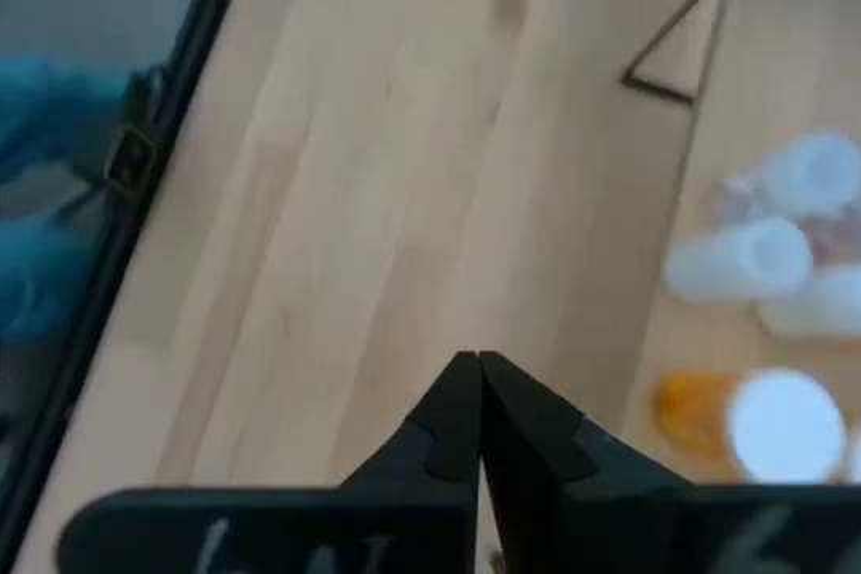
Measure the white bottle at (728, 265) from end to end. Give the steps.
Real span ≈ 6.4 cm
Edges: (665, 278), (809, 249)
Apparent span = √((809 − 665)² + (278 − 249)²) = 147 px
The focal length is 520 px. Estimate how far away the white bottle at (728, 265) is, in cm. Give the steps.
Distance = focal length × real span ÷ apparent span = 520 × 6.4 ÷ 147 = 22.6 cm
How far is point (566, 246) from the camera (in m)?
0.42
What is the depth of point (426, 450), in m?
0.07
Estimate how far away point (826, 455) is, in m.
0.19
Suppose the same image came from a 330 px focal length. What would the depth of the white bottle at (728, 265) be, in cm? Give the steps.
Distance = focal length × real span ÷ apparent span = 330 × 6.4 ÷ 147 = 14.4 cm
